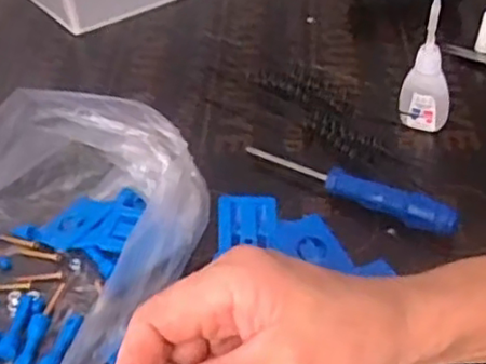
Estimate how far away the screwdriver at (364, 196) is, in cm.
46.0
